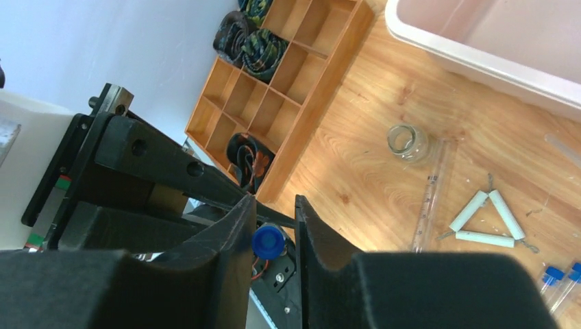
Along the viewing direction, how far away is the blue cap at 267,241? 12.9 centimetres
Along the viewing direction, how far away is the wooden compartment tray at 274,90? 49.0 centimetres
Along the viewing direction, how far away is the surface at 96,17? 44.5 centimetres
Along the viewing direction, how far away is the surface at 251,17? 53.8 centimetres
